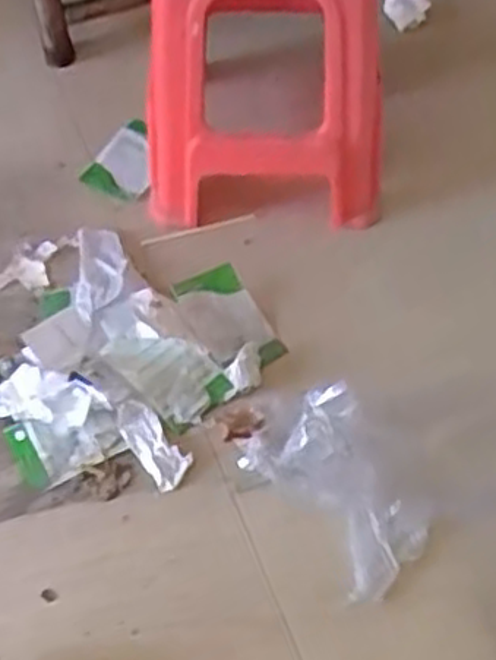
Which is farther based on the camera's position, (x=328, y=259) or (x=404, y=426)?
(x=328, y=259)

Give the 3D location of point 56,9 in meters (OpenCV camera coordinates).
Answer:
(-0.325, -0.532, 1.687)

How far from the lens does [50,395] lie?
1.324 metres

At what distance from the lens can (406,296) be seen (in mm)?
1411

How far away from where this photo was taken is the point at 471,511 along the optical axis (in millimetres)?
1224

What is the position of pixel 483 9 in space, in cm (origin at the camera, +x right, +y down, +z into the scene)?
(43.7, -57.8, 180.4)

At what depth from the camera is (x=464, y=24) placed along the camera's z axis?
1.800 m

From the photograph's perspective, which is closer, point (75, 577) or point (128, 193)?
point (75, 577)

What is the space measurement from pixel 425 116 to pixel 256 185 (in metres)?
0.419

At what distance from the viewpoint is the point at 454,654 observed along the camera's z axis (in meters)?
1.112

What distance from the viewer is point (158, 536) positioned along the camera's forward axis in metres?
1.234

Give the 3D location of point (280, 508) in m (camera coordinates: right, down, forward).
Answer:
(0.044, 0.246, 1.235)

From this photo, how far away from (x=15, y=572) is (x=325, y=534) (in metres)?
0.426

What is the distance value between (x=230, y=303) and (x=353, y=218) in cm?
25.4

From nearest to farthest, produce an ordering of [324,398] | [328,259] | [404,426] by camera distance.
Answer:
1. [324,398]
2. [404,426]
3. [328,259]

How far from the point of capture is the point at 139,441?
1291 mm

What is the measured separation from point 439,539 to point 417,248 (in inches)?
19.30

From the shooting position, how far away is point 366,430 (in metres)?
1.272

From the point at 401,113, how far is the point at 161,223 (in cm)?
48.2

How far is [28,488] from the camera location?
129.7cm

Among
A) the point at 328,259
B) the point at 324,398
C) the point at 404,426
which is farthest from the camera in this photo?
the point at 328,259

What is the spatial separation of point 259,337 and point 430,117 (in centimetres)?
59.2

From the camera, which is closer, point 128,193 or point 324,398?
point 324,398
